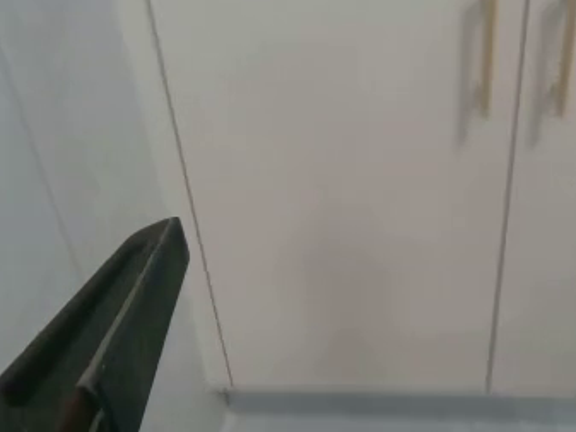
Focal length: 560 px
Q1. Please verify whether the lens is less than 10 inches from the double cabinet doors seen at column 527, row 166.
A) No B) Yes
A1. A)

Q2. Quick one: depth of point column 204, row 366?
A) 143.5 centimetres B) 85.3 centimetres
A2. B)

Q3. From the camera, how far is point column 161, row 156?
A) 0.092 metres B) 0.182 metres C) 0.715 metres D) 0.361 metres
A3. C)

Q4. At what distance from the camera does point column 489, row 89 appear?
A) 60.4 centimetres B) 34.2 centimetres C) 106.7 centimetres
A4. A)

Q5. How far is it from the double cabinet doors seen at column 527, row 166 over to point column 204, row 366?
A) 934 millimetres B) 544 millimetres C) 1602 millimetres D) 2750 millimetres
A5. B)

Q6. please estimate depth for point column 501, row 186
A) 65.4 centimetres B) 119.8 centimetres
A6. A)

